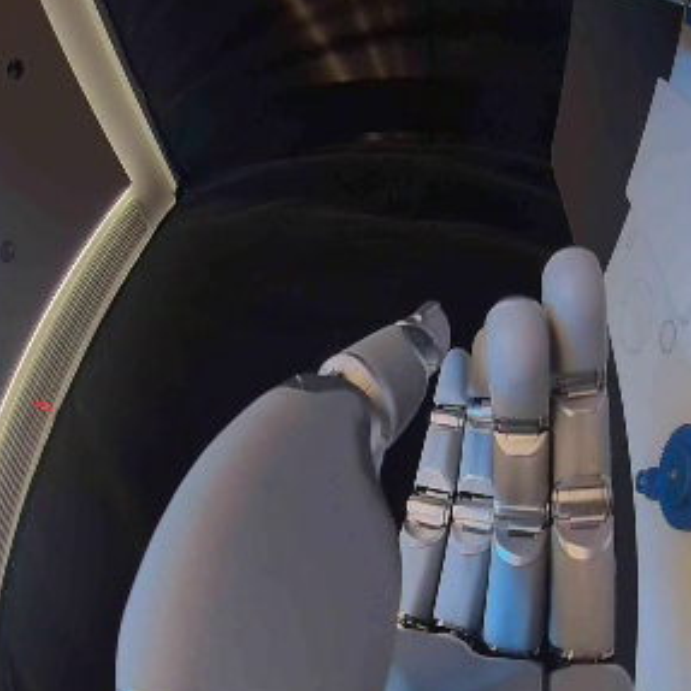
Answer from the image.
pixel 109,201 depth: 127 cm
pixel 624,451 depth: 24 cm
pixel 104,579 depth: 62 cm
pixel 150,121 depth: 148 cm
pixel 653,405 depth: 19 cm
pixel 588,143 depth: 38 cm
